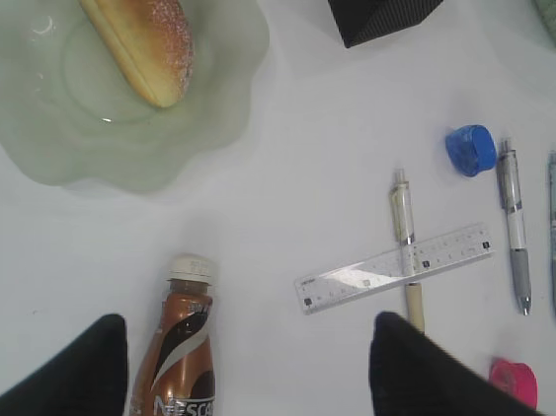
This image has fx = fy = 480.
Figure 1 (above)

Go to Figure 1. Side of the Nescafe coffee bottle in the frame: left.
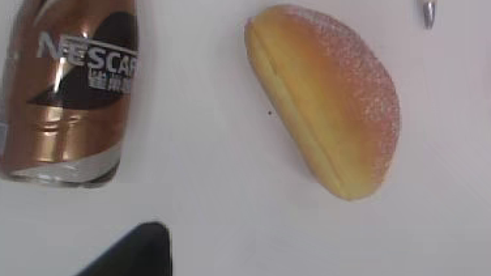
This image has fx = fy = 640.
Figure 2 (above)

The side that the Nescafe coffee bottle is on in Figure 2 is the left.
